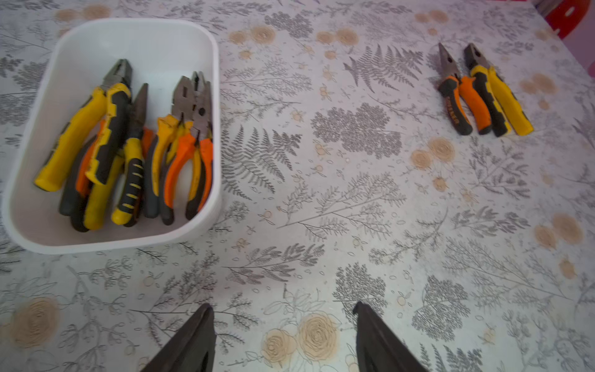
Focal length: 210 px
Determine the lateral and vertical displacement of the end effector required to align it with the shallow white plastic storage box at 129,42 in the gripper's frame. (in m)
left 0.196 metres, up 0.127 metres
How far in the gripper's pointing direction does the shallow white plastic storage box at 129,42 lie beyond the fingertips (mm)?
241 millimetres
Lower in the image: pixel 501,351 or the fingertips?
pixel 501,351
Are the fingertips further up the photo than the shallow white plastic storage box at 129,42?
no
